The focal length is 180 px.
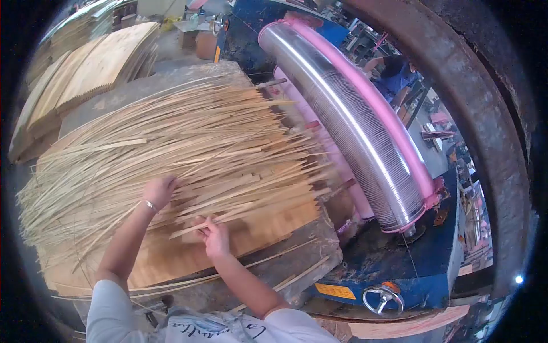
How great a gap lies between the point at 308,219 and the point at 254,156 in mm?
291

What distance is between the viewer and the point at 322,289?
749mm

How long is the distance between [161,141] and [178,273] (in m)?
0.420

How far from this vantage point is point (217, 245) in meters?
0.380

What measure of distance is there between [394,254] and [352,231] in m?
0.553

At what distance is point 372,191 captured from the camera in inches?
23.86

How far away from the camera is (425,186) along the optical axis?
517mm

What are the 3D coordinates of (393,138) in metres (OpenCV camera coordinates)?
(0.453, -0.128, 0.562)

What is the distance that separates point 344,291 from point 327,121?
73.9cm

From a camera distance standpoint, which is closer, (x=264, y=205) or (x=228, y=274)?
(x=228, y=274)

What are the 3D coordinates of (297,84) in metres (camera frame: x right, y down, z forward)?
(0.103, -0.416, 0.764)

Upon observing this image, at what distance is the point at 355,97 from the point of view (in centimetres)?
61.7

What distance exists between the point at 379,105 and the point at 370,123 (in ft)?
0.357

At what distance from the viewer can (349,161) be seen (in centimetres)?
65.8

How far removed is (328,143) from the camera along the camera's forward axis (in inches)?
38.33

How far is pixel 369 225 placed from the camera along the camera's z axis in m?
1.037

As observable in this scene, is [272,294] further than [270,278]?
No

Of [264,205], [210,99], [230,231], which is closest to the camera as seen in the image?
[230,231]

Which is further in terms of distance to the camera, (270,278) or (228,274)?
(270,278)

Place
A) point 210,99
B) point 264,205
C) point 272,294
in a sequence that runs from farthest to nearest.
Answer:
1. point 210,99
2. point 264,205
3. point 272,294

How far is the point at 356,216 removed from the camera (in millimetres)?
1133

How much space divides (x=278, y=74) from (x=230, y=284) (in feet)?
4.056

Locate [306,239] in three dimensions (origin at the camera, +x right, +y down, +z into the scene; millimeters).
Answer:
(111, 247, 606)
